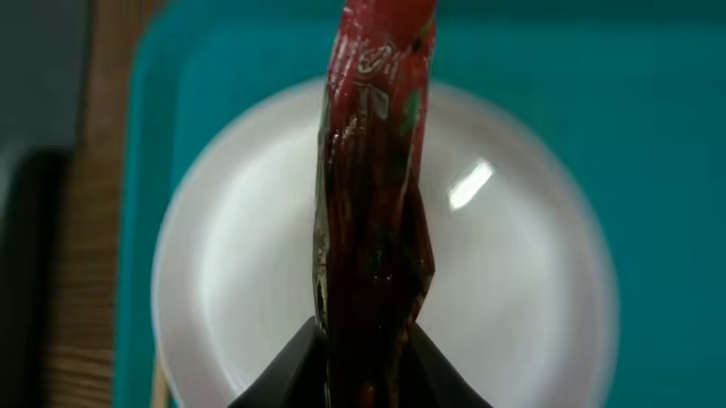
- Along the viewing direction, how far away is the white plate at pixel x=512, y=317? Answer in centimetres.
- ~14.8 cm.
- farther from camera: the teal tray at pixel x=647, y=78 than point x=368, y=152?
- Yep.
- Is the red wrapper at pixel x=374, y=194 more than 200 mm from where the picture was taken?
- Nope.
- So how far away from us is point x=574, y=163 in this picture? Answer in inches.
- ~6.0 in.
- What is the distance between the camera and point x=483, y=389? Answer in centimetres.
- ~15.1 cm.
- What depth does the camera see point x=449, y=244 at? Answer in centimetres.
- ~15.2 cm.
